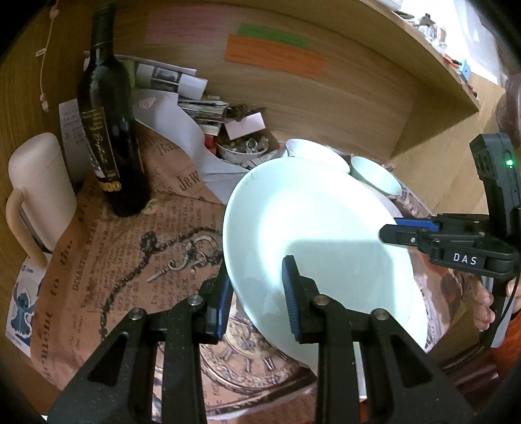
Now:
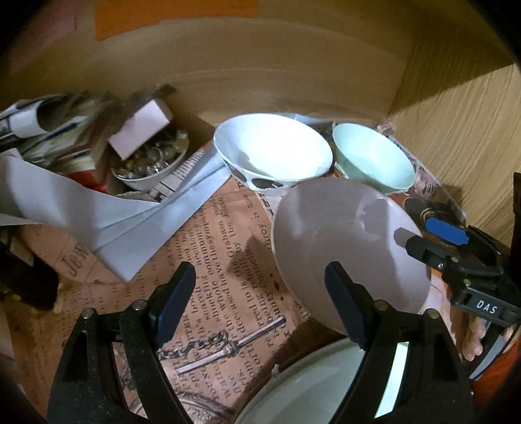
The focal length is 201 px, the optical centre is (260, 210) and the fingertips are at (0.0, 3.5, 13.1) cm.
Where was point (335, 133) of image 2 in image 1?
[353, 160]
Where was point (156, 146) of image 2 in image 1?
[252, 139]
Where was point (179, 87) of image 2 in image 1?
[266, 111]
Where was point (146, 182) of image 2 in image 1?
[242, 157]
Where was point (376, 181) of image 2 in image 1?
[374, 185]
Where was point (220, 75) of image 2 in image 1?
[291, 111]
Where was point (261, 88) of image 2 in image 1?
[312, 126]
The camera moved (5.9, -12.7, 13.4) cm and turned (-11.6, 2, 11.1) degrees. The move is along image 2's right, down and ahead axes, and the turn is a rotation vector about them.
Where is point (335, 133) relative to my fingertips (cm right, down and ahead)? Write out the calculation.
In image 1: (353, 160)
Lens distortion: too large to triangulate
Depth ~ 26.5 cm
Right of the camera ~ 11.1 cm
Down from the camera ~ -11.3 cm
Offset = (right, down, depth) - fingertips = (11.1, -11.3, 26.5) - (0.0, 3.5, 13.1) = (11.1, -14.8, 13.4) cm
Between the fingers? no
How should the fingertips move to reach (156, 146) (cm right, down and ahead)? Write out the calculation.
In image 1: (252, 139)
Lens distortion: too large to triangulate
Depth ~ 20.6 cm
Right of the camera ~ -12.2 cm
Down from the camera ~ -7.5 cm
Offset = (right, down, depth) - fingertips = (-12.2, -7.5, 20.6) - (0.0, 3.5, 13.1) = (-12.2, -11.0, 7.5) cm
Between the fingers? no
